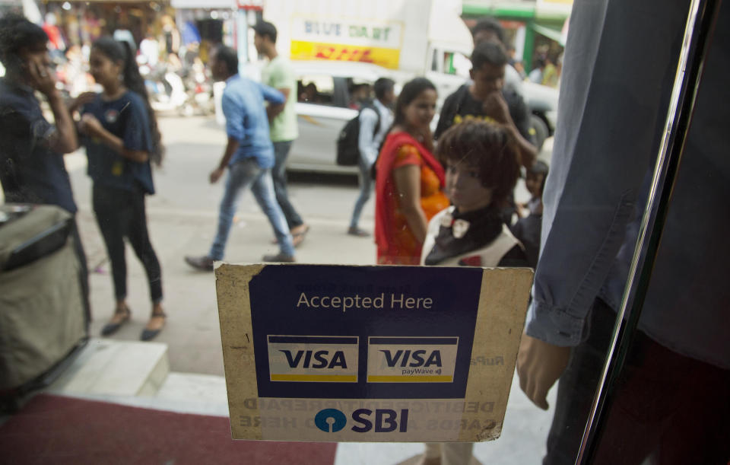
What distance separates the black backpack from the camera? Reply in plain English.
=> About 4.09 meters from the camera.
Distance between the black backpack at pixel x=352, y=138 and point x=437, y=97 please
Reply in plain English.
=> The distance is about 0.88 meters.
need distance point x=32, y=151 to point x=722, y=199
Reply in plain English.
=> 3.15 meters
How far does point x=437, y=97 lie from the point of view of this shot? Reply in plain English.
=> The depth is 3.38 meters.
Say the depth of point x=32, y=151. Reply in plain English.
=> Roughly 2.71 meters.
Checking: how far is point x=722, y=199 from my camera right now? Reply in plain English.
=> 2.74 meters from the camera.
